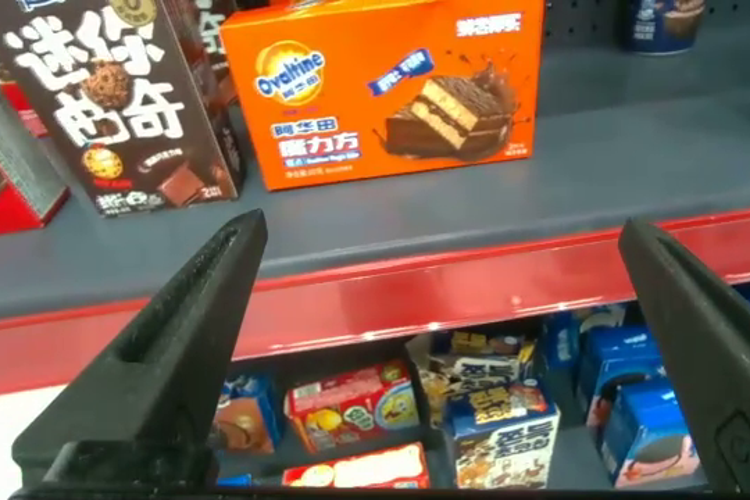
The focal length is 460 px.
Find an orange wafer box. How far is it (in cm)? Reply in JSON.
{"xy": [386, 84], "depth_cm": 26.0}
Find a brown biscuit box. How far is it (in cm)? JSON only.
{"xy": [106, 60], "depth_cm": 23.1}
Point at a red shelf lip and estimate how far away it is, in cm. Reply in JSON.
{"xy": [384, 299], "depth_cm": 23.8}
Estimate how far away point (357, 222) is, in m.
0.263
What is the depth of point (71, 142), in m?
0.260
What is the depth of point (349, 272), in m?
0.233
